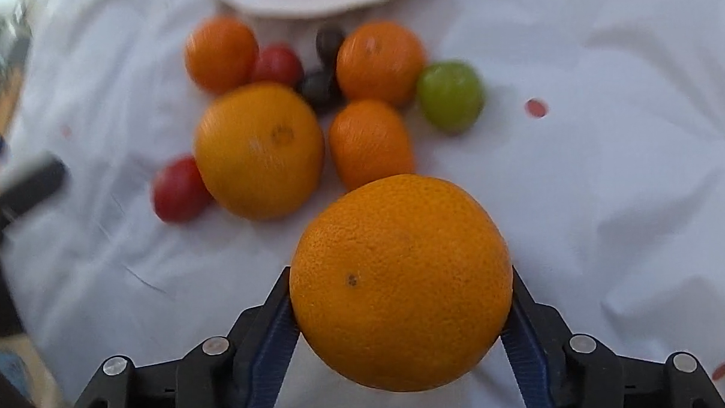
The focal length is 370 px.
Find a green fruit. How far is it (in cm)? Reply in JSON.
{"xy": [448, 87], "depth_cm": 16.9}
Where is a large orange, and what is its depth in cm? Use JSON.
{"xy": [402, 273], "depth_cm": 8.4}
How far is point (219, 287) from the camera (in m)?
0.172
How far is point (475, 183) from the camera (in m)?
0.168
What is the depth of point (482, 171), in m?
0.169
